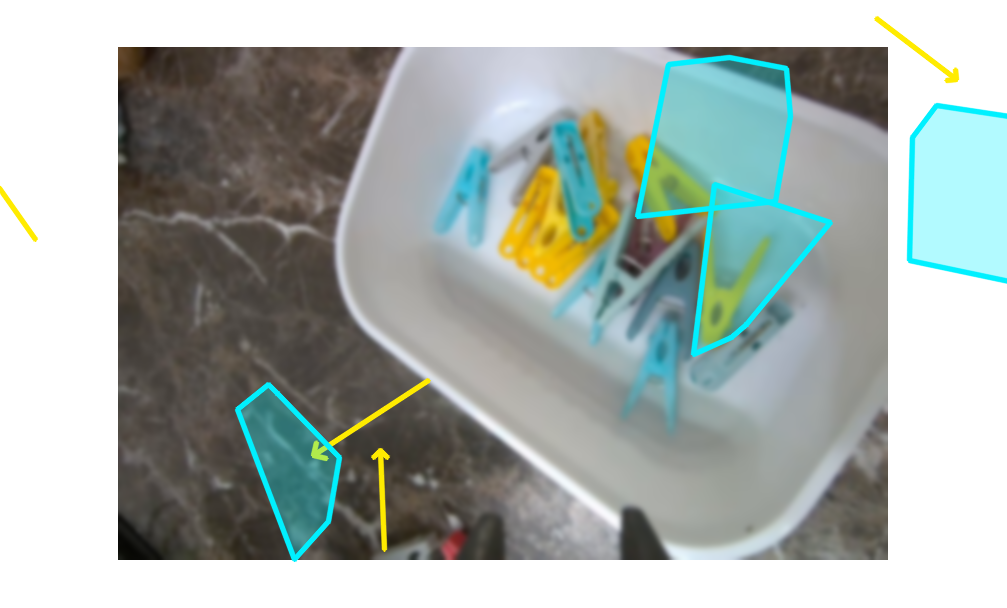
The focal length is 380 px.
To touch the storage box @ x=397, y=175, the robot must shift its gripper 3.7 inches to the left, 2.4 inches up and 6.3 inches forward.
